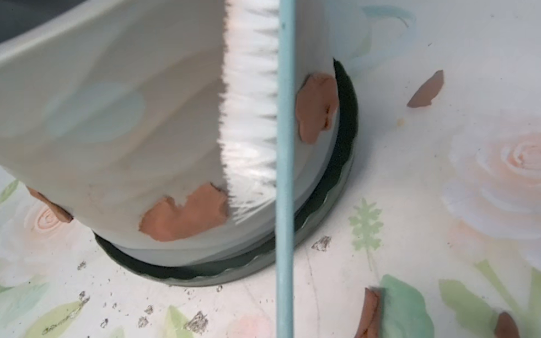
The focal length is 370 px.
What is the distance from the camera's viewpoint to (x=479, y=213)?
0.732 ft

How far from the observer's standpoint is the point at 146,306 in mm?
254

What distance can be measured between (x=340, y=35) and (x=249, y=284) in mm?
233

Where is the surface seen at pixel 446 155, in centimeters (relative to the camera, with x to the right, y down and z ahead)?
(11.9, -0.7, 25.2)

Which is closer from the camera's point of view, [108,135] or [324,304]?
[108,135]

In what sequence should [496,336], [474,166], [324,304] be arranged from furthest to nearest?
[474,166]
[324,304]
[496,336]

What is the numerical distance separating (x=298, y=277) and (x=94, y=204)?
127 millimetres

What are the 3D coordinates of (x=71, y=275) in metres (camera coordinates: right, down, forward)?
(-0.157, 0.079, 0.289)

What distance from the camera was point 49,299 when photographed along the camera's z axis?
28.2 cm

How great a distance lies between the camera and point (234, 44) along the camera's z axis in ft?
0.34

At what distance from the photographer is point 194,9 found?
0.426 ft

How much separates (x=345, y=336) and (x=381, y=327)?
0.068 ft

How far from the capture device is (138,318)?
0.819 ft

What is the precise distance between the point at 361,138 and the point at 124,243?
17.8 cm

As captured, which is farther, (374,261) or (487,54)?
(487,54)

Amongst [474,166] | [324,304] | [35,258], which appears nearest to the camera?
[324,304]

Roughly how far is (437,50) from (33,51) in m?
0.29

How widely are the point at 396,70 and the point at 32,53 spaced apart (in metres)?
0.26

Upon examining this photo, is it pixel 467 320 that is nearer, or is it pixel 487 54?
pixel 467 320

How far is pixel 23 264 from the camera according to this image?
31.0cm

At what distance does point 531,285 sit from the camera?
0.19 meters

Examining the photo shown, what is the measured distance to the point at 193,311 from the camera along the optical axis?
0.24m

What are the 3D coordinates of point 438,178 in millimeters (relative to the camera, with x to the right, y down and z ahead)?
(110, 7, 244)
